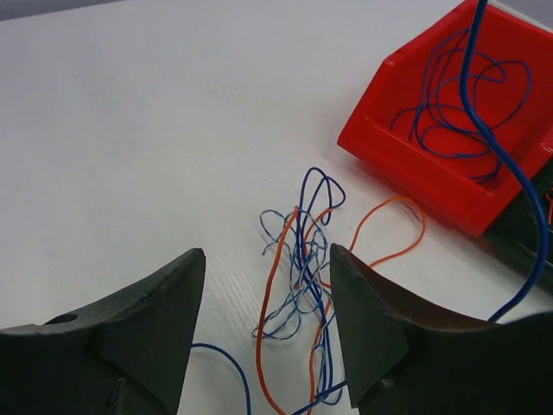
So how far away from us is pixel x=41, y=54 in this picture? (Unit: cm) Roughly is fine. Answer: 35cm
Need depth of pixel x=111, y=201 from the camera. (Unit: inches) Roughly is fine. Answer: 10in
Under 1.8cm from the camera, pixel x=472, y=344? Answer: no
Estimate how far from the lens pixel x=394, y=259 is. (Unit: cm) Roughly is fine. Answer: 24cm
